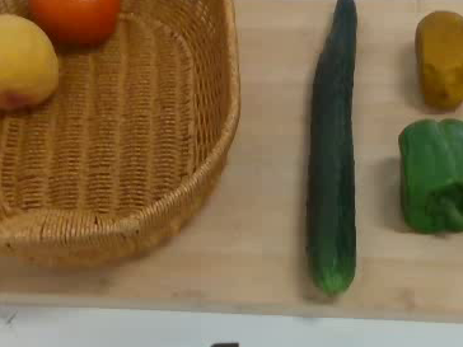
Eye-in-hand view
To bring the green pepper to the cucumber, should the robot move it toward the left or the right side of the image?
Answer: Left.
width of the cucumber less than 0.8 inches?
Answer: Nope.
